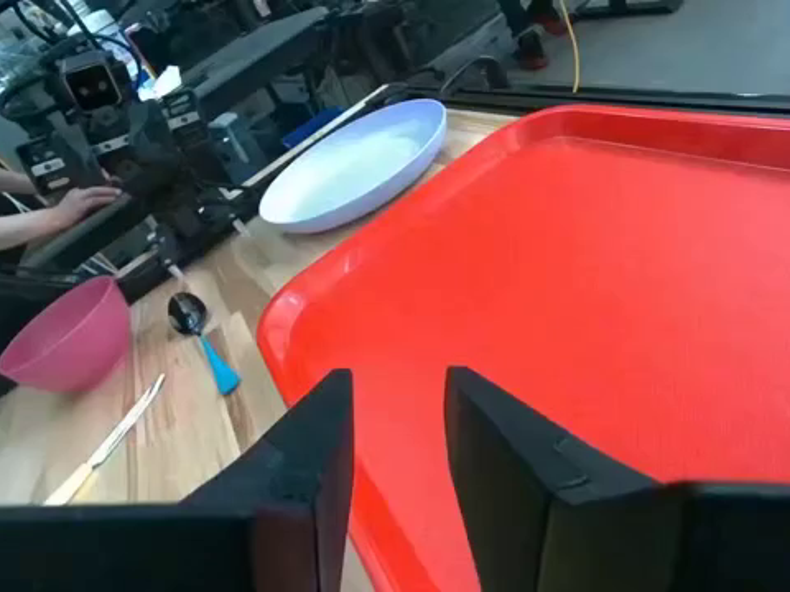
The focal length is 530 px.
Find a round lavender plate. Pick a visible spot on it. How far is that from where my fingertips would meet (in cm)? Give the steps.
Where the fingertips would meet: at (400, 391), depth ≈ 10.9 cm
Round lavender plate: at (356, 170), depth ≈ 68.7 cm
Ahead = object depth − fingertip depth = 68.7 − 10.9 = 57.8 cm
Right of the fingertips ≈ -0.1 cm
Down from the fingertips ≈ -18.8 cm
Straight-line distance = √(ahead² + right² + down²) = √(57.8² + (-0.1)² + (-18.8)²) = 60.8 cm
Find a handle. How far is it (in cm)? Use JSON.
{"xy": [227, 379], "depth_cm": 45.8}
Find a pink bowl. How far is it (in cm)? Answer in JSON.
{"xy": [63, 352], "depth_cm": 53.3}
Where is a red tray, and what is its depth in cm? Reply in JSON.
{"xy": [619, 263], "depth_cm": 33.4}
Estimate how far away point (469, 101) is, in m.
0.64
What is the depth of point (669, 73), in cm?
232.3
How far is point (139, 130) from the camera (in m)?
0.52
